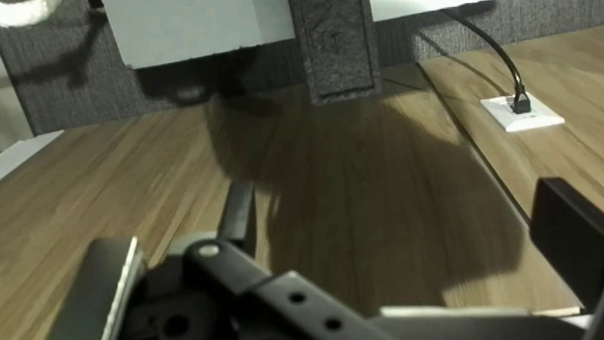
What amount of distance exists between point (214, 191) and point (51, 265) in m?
0.237

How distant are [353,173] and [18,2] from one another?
1.554 feet

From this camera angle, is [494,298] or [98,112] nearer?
[494,298]

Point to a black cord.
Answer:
(499,54)

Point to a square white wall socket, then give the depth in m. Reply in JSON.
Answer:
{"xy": [539, 115], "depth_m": 0.778}

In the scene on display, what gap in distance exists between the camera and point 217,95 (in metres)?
1.251

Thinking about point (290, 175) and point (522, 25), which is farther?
point (522, 25)

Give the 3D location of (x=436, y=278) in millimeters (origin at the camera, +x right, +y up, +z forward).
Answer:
(128, -104, 495)

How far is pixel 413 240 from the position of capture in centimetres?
55.9

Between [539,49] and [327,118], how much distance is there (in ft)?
1.716

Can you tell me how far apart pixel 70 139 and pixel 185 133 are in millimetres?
328

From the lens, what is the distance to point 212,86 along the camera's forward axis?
1.241 metres

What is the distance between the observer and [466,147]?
0.739 metres

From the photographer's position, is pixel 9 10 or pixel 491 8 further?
pixel 491 8

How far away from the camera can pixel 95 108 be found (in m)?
1.264

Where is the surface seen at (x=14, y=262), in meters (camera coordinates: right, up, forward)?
(-0.386, -0.123, 0.698)

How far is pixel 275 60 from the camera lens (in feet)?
3.986

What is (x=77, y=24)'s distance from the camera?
118.0 cm

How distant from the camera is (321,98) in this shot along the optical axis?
1.109 ft
